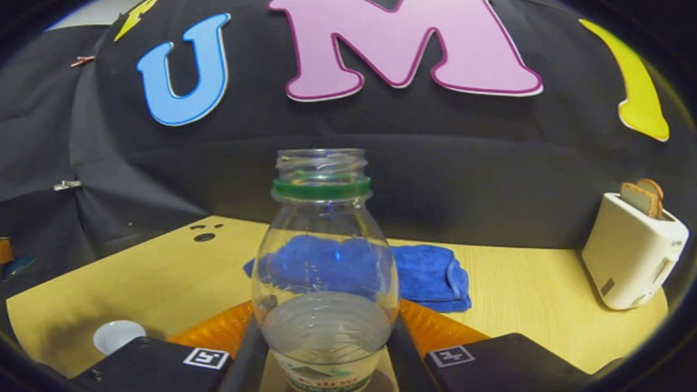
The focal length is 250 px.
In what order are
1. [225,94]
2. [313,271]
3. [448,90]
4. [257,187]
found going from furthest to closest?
[257,187] > [225,94] > [448,90] > [313,271]

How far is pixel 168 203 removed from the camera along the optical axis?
1.649 feet

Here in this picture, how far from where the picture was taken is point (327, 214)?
89 mm

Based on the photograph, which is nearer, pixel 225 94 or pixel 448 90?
pixel 448 90

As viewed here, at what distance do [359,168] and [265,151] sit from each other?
38.5 cm

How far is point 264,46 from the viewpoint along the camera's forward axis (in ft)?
0.993

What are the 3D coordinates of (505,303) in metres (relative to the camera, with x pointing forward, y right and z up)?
(0.242, 0.223, -0.156)

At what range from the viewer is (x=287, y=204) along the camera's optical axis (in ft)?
0.296

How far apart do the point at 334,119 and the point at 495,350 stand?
14.82 inches

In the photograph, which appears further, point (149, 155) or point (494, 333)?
point (149, 155)

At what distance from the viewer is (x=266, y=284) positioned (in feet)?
0.290

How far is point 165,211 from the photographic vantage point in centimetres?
51.0

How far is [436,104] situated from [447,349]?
334mm

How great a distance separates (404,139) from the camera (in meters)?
0.353

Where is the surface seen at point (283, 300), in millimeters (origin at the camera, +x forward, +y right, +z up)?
(85, -25, -46)

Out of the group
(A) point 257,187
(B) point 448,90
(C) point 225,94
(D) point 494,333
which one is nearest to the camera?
(D) point 494,333

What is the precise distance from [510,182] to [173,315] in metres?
0.568

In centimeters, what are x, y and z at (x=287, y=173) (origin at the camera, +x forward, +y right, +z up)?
(8.9, -2.3, 1.0)

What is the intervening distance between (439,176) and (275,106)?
11.76 inches

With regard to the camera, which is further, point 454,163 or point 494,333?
point 454,163

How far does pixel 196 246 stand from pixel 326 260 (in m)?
0.503

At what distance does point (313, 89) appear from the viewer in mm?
342

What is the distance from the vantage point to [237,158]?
1.481ft
